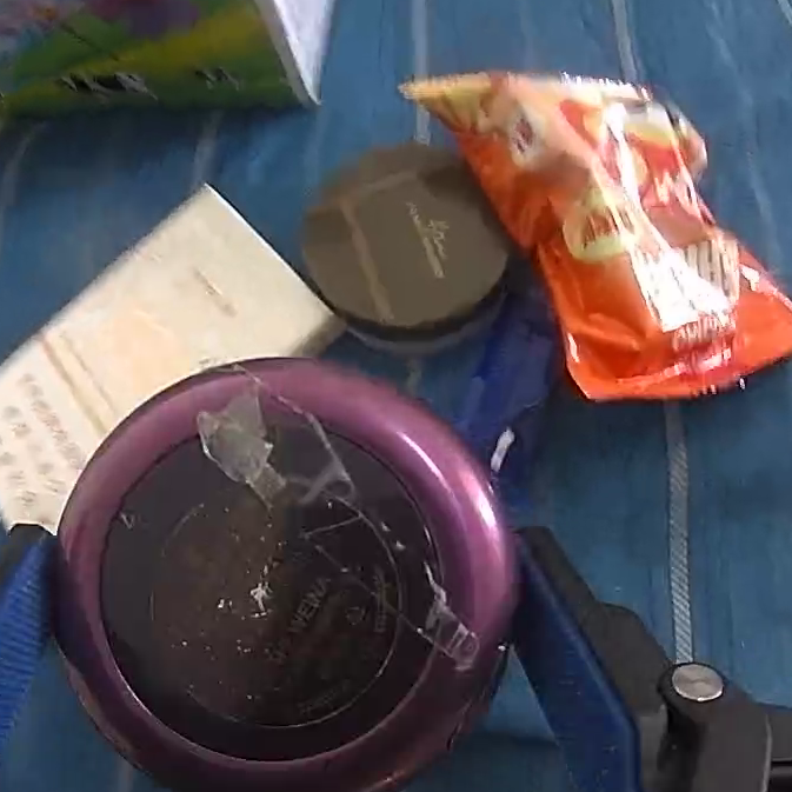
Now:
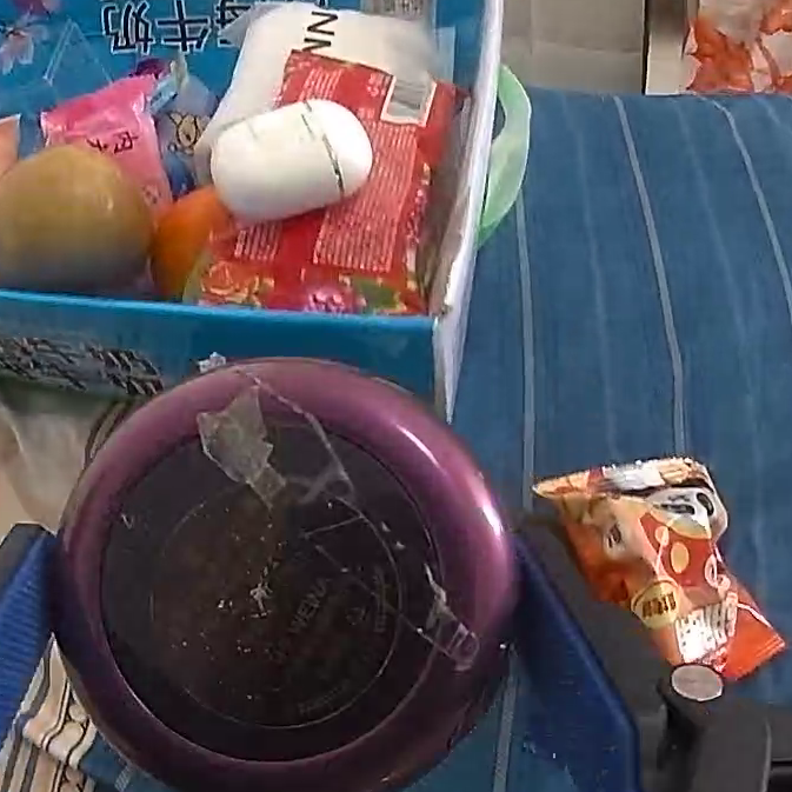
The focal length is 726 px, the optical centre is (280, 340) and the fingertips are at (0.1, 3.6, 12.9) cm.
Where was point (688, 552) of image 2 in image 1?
[645, 162]
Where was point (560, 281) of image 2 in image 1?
out of view
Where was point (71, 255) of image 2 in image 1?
out of view
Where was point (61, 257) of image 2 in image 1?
out of view
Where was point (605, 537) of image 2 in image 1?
[511, 140]
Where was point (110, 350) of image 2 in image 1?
out of view
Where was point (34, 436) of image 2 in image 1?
out of view
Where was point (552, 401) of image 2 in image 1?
[451, 27]
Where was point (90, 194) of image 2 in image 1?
out of view
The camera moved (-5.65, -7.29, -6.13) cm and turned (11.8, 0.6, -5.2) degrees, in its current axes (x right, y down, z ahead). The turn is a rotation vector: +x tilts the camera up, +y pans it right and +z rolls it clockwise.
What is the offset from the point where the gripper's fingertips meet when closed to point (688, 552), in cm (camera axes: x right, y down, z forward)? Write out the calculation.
Same point in image 1: (645, 162)
Lens distortion: too large to triangulate
Depth by eye: about 20.9 cm
Right of the camera: about 13.7 cm
Down from the camera: about 7.2 cm
From the fingertips = (right, down, depth) - fingertips = (13.7, 7.2, 20.9) - (0.1, 3.6, 12.9) = (13.6, 3.6, 8.0) cm
Between the fingers? no
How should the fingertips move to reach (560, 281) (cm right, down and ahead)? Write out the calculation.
Same point in image 1: out of view, so can't triangulate
Depth by eye: about 32.3 cm
Right of the camera: about 13.2 cm
Down from the camera: about -2.7 cm
From the fingertips = (right, down, depth) - fingertips = (13.2, -2.7, 32.3) - (0.1, 3.6, 12.9) = (13.1, -6.3, 19.4) cm
Between the fingers? no
